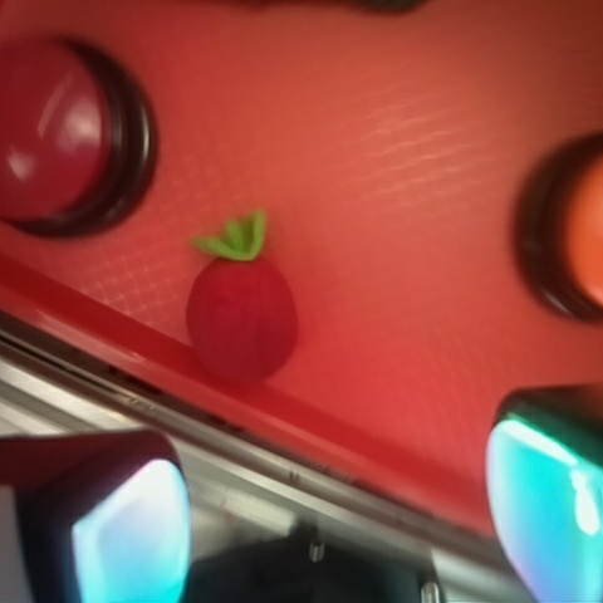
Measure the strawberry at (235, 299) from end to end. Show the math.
True span ≈ 5.8 cm
Opposite edges: (214, 238), (262, 379)
Apparent span = √((262 − 214)² + (379 − 238)²) = 149 px
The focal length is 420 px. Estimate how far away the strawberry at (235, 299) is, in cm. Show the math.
Distance = focal length × true span / apparent span = 420 × 5.8 / 149 = 16.3 cm
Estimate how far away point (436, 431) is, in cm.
20.4
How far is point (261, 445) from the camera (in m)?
0.19
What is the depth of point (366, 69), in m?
0.17
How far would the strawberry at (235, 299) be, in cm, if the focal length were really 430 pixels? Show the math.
Distance = focal length × true span / apparent span = 430 × 5.8 / 149 = 16.7 cm
